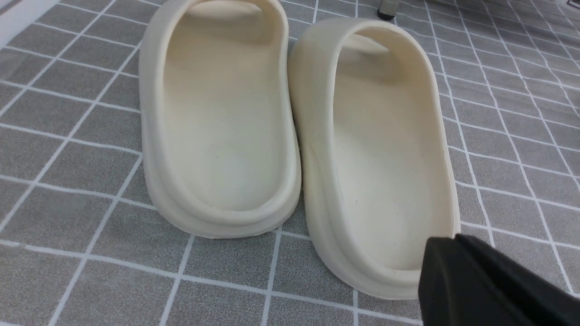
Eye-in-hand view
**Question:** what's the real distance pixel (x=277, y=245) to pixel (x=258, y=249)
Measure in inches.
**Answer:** 0.5 in

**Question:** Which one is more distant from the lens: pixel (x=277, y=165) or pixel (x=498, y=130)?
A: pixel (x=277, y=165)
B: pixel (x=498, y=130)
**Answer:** B

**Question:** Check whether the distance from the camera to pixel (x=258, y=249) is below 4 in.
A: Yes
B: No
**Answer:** B

